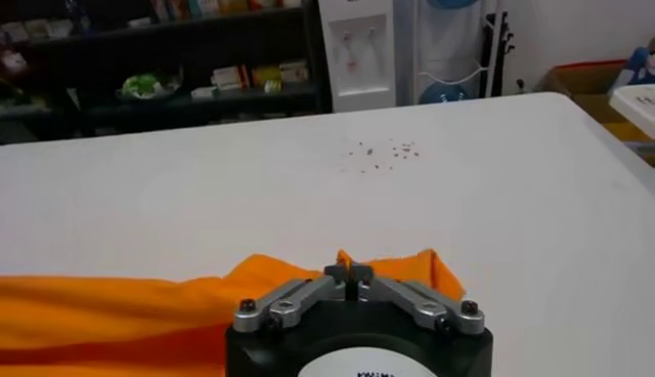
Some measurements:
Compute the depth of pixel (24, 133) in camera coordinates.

Roughly 2.32 m

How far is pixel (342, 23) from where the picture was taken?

Roughly 1.40 m

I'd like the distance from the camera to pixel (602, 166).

Roughly 0.41 m

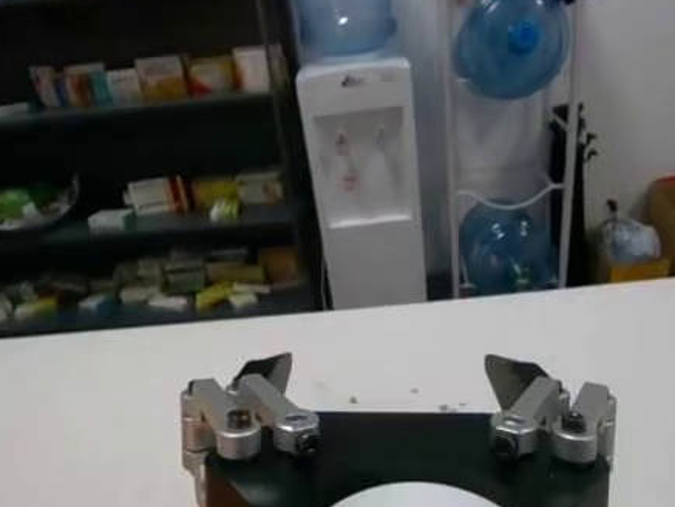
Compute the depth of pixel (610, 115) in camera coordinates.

Roughly 1.63 m

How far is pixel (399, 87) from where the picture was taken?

Roughly 1.29 m

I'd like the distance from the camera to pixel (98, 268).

Roughly 2.00 m

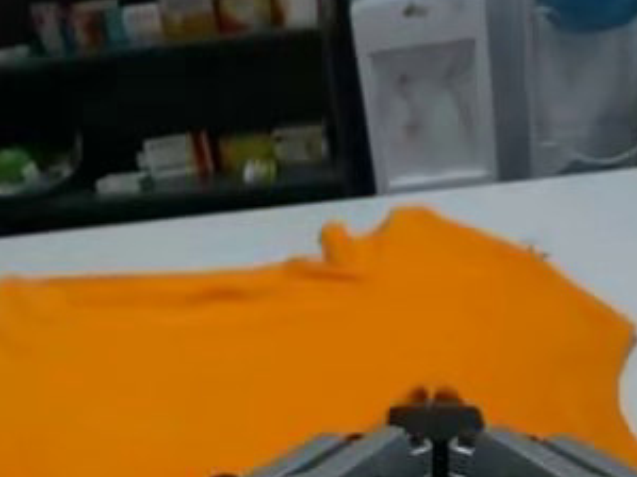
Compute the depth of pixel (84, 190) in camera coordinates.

Roughly 2.06 m

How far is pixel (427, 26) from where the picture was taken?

Roughly 1.53 m

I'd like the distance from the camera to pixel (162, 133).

Roughly 2.12 m

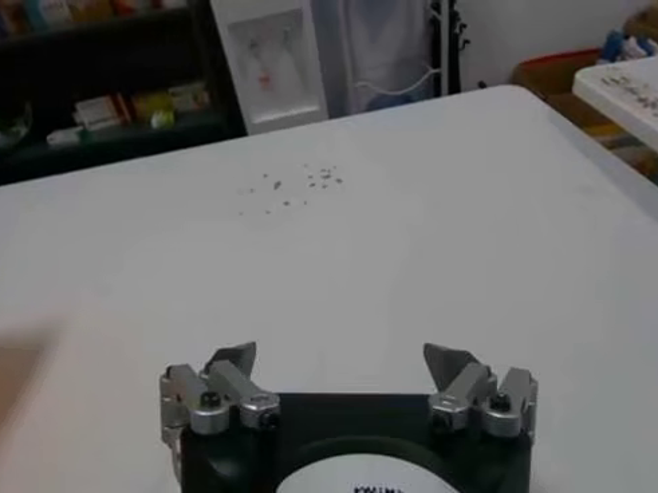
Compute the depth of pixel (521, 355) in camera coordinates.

Roughly 0.28 m

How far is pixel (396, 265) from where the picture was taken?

Roughly 0.36 m

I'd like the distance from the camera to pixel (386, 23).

Roughly 1.75 m

